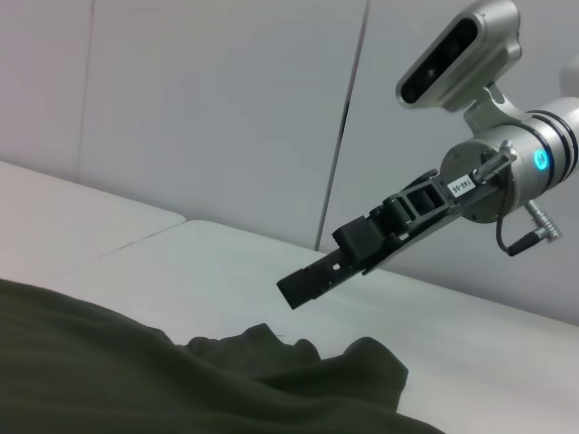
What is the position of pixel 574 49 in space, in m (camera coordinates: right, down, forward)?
(0.321, -0.189, 0.703)

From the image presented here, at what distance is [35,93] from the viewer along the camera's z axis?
916 mm

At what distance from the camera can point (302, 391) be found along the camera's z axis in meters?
0.45

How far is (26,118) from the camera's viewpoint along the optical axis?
3.051 feet

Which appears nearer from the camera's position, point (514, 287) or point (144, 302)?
point (144, 302)

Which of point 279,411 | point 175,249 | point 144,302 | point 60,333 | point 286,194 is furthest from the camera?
point 286,194

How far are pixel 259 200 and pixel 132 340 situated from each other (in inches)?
15.90

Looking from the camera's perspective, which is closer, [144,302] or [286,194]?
[144,302]

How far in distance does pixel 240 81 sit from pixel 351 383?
0.48 m

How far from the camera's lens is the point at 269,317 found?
0.59m

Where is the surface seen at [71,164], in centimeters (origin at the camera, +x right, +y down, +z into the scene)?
(-32.7, -7.9, 92.4)

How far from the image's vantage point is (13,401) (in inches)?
15.08

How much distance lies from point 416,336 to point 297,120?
13.24 inches

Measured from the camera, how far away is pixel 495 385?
1.794 ft

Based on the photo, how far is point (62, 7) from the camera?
0.88 metres

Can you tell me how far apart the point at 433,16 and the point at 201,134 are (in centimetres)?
34.0

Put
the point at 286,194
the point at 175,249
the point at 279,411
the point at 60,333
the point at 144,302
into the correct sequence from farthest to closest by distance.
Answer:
the point at 286,194
the point at 175,249
the point at 144,302
the point at 60,333
the point at 279,411

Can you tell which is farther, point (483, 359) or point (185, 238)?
point (185, 238)

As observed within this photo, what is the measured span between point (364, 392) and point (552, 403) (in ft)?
0.60

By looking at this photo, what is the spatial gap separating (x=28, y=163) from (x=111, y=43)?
23.2cm

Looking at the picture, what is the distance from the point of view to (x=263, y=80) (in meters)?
0.81

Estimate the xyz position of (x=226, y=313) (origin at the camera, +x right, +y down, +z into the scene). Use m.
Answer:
(-0.060, 0.092, 0.584)

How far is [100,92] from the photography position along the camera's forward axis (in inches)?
34.91
